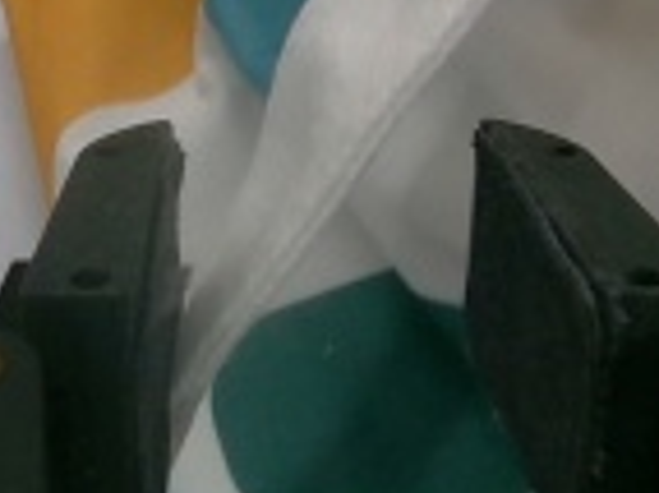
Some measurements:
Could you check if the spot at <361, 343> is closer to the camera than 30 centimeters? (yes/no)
yes
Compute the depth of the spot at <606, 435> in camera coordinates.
7.8 centimeters or so.
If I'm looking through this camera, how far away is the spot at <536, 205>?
Roughly 8.9 centimeters from the viewpoint.
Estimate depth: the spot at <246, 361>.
Roughly 20.9 centimeters.
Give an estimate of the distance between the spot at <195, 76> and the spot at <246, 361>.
Roughly 6.8 centimeters in a straight line.
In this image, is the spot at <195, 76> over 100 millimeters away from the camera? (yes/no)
yes
